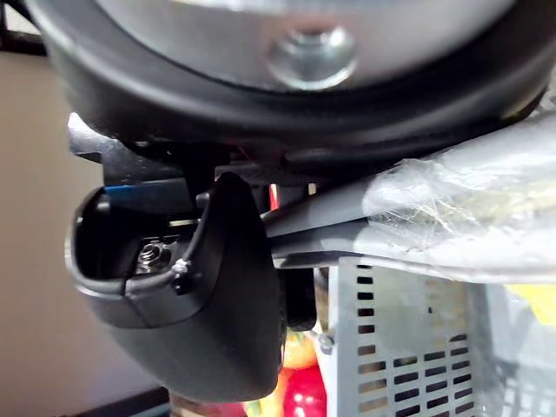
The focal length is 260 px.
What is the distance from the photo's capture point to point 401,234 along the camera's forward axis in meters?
0.064

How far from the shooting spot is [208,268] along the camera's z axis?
58 millimetres

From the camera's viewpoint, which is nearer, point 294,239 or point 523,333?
point 294,239

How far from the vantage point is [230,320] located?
6.4 centimetres

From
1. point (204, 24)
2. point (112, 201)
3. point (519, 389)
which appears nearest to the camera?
point (204, 24)

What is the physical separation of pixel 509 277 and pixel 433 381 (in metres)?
0.264

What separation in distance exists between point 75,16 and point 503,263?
9.6cm

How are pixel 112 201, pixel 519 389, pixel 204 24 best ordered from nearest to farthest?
pixel 204 24, pixel 112 201, pixel 519 389

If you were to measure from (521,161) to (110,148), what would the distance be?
90 mm

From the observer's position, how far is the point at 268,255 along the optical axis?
80mm

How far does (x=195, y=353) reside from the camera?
0.062m

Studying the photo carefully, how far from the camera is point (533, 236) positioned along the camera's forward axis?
2.05 inches

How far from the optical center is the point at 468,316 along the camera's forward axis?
0.277m

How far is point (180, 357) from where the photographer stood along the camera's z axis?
0.063 m

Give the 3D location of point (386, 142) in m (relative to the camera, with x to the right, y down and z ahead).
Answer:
(0.024, -0.016, 0.060)

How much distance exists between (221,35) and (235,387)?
85 millimetres

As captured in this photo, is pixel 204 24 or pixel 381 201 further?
pixel 381 201

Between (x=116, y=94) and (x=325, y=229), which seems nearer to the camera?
(x=116, y=94)

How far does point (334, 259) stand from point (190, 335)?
0.147 ft

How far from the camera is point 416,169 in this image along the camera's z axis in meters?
0.060

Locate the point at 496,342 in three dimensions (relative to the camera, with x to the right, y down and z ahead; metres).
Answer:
(0.214, 0.132, 0.259)

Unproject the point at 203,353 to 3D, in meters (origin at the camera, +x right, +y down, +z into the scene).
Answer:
(-0.019, 0.034, 0.063)
